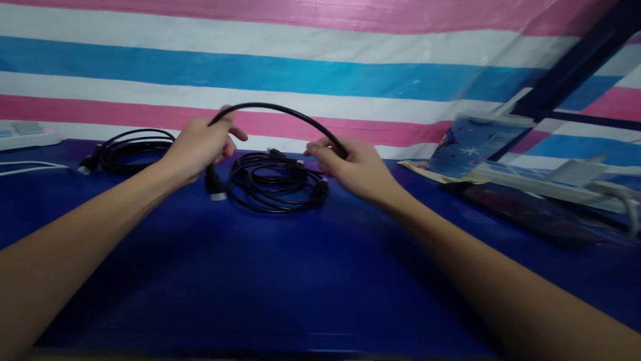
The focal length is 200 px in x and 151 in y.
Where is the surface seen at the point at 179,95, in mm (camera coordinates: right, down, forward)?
(-286, -235, 342)

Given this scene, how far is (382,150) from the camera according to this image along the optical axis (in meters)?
0.54

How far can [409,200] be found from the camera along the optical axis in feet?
0.71

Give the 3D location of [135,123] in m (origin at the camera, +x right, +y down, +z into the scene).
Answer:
(-0.403, -0.168, 0.345)

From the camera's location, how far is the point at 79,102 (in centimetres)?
27.7

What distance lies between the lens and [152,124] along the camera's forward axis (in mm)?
355

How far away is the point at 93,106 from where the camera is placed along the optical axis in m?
0.29

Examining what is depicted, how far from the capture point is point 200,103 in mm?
355

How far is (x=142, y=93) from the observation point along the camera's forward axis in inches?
12.40

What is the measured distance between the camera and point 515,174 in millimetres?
514

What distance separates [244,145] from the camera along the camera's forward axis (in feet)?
1.32
